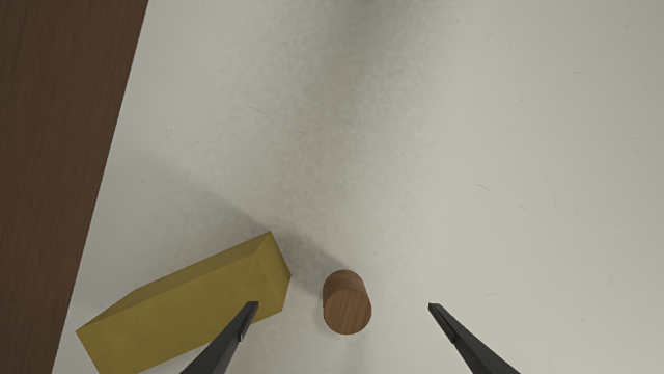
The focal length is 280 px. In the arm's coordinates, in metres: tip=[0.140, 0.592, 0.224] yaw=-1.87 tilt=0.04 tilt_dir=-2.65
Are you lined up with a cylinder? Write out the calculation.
Cylinder: at (346, 302)
Spot straight below the gripper: (334, 241)
Error right in the image ≈ 0.010 m
Error up in the image ≈ -0.042 m
Image right, in the arm's axes = (cos(yaw), sin(yaw)) = (cos(-1.87), sin(-1.87)) = (-0.295, -0.956)
Image up, in the arm's axes = (-sin(yaw), cos(yaw)) = (0.956, -0.295)
Move = error right × image right + error up × image up = 0.010 × (-0.295, -0.956) + (-0.042) × (0.956, -0.295) = (-0.043, 0.003) m
Goal = tip + move = (0.140, 0.592) + (-0.043, 0.003) = (0.097, 0.595) m
Distance to move = √((-0.043)² + 0.003²) = 0.043 m
Lined up (within 0.02 m)? 0.043 ≥ 0.02, so no
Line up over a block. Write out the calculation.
Block: at (187, 308)
Spot straight below the gripper: (334, 241)
Error right in the image ≈ -0.114 m
Error up in the image ≈ -0.033 m
Image right, in the arm's axes = (cos(yaw), sin(yaw)) = (cos(-1.87), sin(-1.87)) = (-0.295, -0.956)
Image up, in the arm's axes = (-sin(yaw), cos(yaw)) = (0.956, -0.295)
Move = error right × image right + error up × image up = -0.114 × (-0.295, -0.956) + (-0.033) × (0.956, -0.295) = (0.002, 0.119) m
Goal = tip + move = (0.140, 0.592) + (0.002, 0.119) = (0.142, 0.711) m
Distance to move = √(0.002² + 0.119²) = 0.119 m
Already lined up (within 0.02 m)? 0.119 ≥ 0.02, so no
